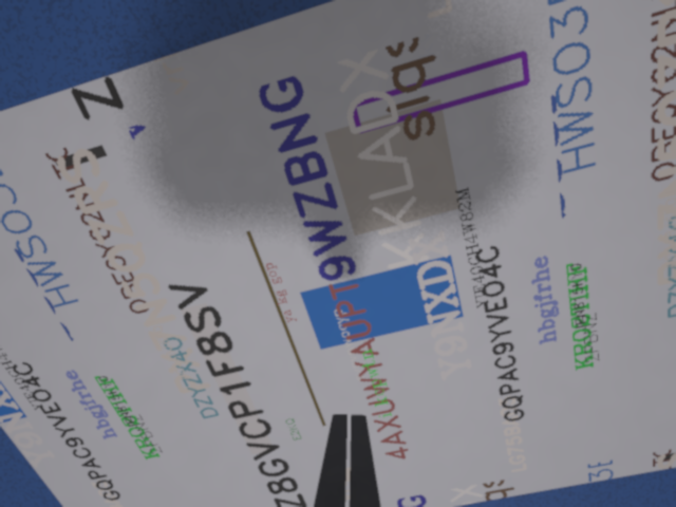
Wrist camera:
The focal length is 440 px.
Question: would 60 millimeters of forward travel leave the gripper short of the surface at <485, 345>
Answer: nope

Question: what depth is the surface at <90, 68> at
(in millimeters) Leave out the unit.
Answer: 130

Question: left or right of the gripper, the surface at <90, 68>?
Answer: left

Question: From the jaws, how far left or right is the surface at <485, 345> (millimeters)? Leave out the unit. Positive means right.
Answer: 51

